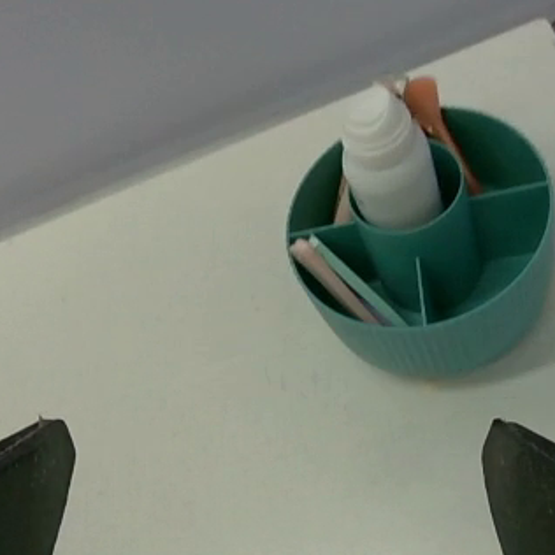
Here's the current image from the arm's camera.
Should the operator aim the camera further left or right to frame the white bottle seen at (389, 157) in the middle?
right
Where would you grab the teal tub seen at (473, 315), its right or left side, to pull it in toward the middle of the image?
left
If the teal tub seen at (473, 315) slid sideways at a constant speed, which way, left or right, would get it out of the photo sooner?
right
